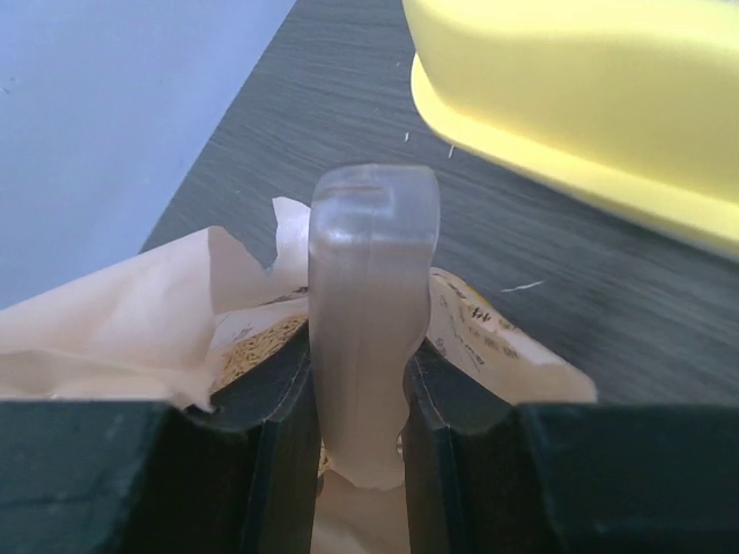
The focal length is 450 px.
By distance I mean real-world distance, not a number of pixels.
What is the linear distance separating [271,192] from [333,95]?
0.11 meters

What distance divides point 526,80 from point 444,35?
0.130ft

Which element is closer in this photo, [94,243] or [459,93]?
[459,93]

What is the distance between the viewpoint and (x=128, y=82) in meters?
0.52

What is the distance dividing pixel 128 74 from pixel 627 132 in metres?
0.54

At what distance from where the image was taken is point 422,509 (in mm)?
78

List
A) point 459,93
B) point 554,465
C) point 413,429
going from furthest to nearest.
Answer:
point 459,93, point 413,429, point 554,465

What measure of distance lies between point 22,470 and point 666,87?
165 mm

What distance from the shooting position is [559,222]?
26.8 centimetres

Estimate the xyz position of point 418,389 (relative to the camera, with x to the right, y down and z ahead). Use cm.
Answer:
(1.0, 2.2, 9.0)

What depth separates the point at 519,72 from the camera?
16.9 centimetres

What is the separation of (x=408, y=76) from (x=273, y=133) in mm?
158

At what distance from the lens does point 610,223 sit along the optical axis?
252 millimetres

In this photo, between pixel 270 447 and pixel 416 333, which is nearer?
pixel 270 447

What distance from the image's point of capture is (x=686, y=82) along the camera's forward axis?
0.13 m

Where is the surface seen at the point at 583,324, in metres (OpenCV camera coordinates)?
(0.115, 0.025, 0.242)

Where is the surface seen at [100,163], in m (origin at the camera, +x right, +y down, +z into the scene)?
(-0.322, -0.135, 0.536)

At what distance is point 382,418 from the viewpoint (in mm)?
118

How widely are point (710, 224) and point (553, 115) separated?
68 mm

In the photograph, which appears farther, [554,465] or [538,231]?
[538,231]

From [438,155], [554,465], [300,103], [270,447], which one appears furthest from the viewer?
[300,103]

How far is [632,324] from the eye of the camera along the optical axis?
0.23 meters

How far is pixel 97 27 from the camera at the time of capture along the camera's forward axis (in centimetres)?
47.9
